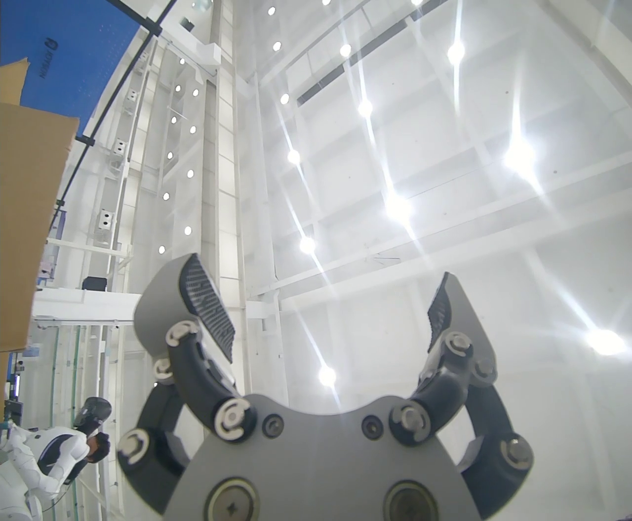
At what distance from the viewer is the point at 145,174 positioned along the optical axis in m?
9.587

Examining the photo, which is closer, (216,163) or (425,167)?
(425,167)

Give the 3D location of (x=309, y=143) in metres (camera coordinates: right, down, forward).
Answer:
(-0.420, -3.905, 7.766)

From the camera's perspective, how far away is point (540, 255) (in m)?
4.713

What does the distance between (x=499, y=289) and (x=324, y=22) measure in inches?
386.02

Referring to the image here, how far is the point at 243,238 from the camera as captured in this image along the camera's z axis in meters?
8.619

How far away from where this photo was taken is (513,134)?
196.11 inches

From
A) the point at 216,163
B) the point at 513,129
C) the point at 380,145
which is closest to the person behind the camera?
the point at 513,129

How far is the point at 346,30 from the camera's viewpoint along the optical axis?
23.718 feet

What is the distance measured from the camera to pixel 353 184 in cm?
688.3

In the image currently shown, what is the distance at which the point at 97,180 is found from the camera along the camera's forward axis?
828.1cm

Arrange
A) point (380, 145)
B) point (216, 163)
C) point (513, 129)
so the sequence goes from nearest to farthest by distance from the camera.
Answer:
1. point (513, 129)
2. point (380, 145)
3. point (216, 163)

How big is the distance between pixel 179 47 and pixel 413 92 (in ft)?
28.416

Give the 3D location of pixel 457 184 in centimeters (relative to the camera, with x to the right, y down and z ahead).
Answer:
(324.2, -182.3, 557.4)

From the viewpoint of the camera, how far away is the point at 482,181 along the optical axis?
5317 mm

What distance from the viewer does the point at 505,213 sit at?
5079 mm

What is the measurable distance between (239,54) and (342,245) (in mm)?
9652

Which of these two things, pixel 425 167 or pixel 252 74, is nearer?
pixel 425 167

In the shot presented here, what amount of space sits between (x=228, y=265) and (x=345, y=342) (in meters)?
4.630

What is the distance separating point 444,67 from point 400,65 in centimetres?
123.3

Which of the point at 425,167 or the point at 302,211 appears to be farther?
the point at 302,211

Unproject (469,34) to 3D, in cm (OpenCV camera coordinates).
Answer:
(371.8, -571.9, 539.5)

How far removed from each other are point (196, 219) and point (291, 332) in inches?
208.10
